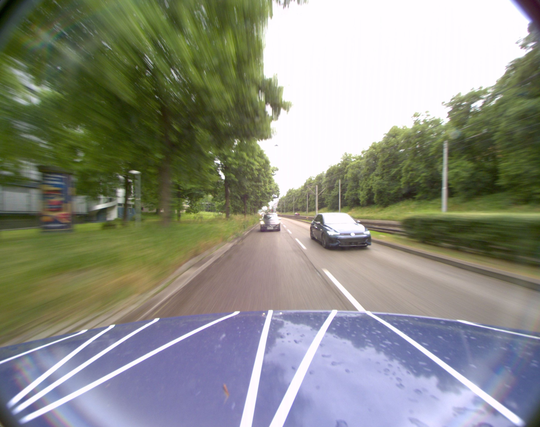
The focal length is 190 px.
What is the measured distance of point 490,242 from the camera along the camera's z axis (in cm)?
523

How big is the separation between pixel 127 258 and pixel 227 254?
398 cm

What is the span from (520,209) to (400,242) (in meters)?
21.0

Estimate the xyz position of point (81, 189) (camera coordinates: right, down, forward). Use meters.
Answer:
(-14.72, -2.03, 14.71)

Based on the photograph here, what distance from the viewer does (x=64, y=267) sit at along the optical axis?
11.8 feet

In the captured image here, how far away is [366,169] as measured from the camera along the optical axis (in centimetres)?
4606

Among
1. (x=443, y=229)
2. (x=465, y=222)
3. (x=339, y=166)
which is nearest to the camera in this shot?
(x=465, y=222)

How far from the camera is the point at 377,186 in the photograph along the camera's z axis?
1531 inches

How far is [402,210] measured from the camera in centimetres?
3300

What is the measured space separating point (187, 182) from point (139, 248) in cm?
409

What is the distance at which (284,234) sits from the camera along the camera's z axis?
535 inches

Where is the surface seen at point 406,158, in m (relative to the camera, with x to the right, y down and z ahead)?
(29.33, -12.33, 40.97)

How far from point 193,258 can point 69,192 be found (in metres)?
11.5

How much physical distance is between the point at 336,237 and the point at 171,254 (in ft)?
20.7

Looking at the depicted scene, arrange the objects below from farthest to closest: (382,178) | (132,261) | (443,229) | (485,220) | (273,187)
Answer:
(382,178)
(273,187)
(443,229)
(485,220)
(132,261)

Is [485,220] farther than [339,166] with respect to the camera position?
No

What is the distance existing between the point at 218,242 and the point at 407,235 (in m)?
8.50

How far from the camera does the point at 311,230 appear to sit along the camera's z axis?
10.3 metres

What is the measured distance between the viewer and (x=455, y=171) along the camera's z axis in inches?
949

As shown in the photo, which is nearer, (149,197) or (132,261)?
(132,261)

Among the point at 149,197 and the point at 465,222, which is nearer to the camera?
the point at 465,222

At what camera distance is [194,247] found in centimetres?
597

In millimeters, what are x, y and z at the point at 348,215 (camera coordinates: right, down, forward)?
(19402, -11, 47692)
